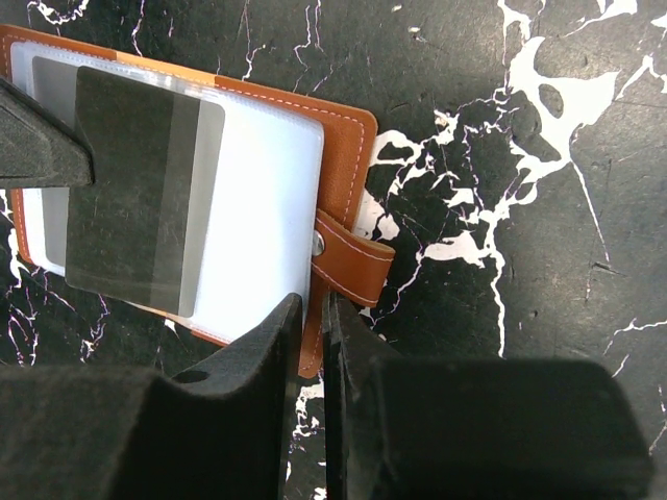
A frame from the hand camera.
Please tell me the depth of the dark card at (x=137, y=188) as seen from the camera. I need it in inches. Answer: approximately 6.0 inches
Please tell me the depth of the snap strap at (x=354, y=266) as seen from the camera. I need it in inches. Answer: approximately 5.4 inches
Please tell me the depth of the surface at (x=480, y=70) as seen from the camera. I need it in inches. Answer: approximately 4.5 inches
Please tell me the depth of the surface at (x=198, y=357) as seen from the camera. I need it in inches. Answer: approximately 7.4 inches
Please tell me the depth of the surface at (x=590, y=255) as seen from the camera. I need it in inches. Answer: approximately 4.7 inches
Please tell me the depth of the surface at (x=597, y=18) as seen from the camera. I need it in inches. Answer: approximately 4.0 inches
